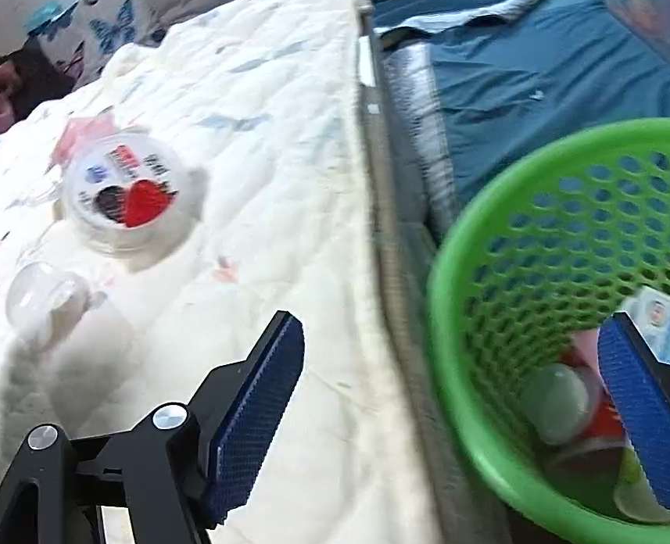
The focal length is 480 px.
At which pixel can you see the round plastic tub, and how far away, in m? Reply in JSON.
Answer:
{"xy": [127, 190], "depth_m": 0.288}

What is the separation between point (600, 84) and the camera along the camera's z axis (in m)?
0.688

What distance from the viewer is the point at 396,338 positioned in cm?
20.6

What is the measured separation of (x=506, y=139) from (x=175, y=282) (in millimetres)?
603

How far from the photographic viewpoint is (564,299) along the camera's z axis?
0.353 metres

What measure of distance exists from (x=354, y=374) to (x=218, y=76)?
37.0 cm

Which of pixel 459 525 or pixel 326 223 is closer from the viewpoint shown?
pixel 459 525

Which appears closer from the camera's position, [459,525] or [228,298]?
[459,525]

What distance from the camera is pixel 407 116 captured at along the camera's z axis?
2.764 ft

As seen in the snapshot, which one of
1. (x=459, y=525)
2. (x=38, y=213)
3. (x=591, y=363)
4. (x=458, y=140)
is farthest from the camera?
(x=458, y=140)

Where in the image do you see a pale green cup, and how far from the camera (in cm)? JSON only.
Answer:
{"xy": [557, 393], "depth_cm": 33.7}

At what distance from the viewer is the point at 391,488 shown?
16.2 cm

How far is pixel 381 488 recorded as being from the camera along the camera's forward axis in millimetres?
163

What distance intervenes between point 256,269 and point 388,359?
3.75 inches

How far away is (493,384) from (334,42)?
1.049 ft

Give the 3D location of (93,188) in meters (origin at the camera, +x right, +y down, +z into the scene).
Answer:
(-0.159, -0.046, 0.282)

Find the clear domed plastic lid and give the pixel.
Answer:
(48, 299)

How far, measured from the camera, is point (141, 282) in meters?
0.287

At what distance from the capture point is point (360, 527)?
0.156 m

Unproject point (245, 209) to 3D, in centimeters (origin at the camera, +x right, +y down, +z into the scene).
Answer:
(-5.6, -3.7, 29.2)
